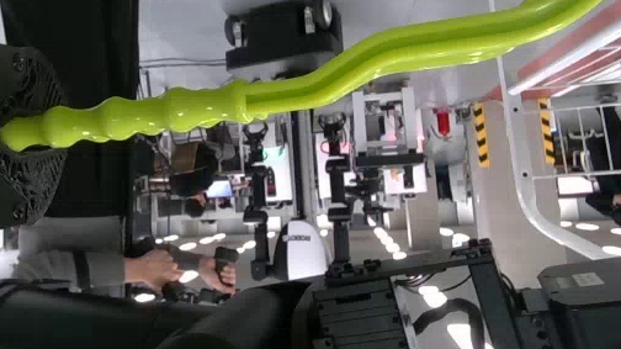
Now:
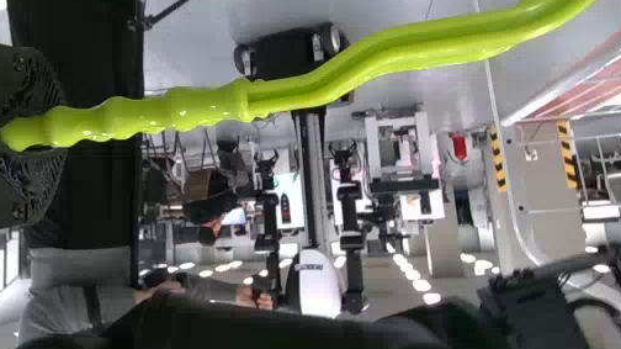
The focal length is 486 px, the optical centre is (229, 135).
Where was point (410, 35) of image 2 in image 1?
moved
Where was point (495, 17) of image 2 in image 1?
moved
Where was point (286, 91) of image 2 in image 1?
moved
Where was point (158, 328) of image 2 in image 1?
moved
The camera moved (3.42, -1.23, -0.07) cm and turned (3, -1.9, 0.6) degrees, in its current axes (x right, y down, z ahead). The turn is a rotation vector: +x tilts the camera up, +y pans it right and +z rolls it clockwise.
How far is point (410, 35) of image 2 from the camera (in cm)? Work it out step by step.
Match in image 1: it moved, so can't triangulate
Estimated depth ≈ 16.1 cm
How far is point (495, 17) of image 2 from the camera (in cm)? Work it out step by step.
Match in image 1: it moved, so can't triangulate
Estimated depth ≈ 15.4 cm
